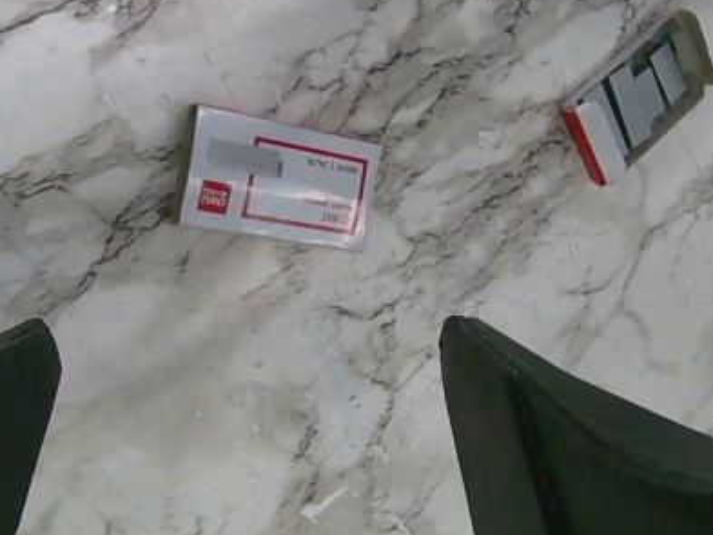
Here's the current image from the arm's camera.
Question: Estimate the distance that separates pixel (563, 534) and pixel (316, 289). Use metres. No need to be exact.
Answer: My estimate is 0.17 m.

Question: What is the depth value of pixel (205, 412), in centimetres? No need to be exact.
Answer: Approximately 24 cm.

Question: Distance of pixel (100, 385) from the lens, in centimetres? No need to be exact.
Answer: Pixel (100, 385) sits about 23 cm away.

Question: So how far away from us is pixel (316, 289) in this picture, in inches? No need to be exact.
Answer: Somewhere near 10 in.

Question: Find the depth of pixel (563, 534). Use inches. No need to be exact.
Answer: I'd say 4 in.

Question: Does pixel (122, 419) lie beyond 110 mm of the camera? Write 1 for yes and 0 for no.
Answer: 1

